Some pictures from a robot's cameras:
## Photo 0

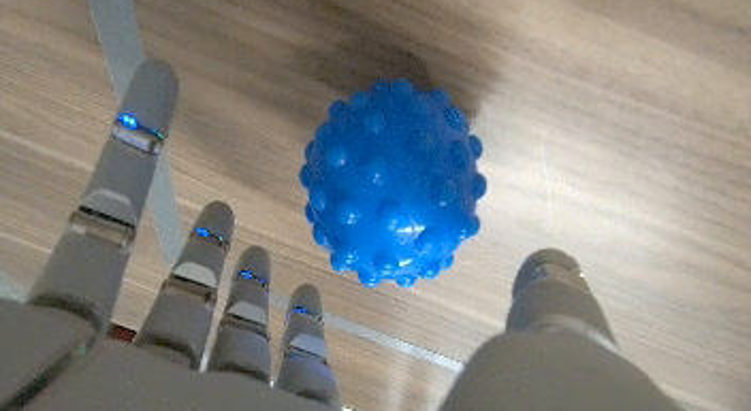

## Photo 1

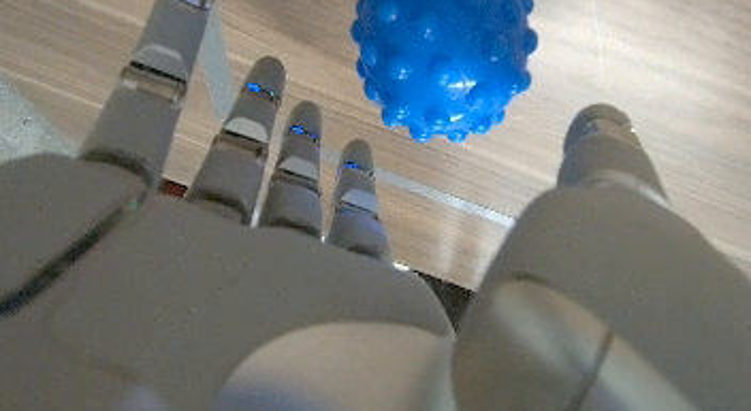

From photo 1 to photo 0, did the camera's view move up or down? up
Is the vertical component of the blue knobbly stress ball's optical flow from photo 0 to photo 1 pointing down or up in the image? up
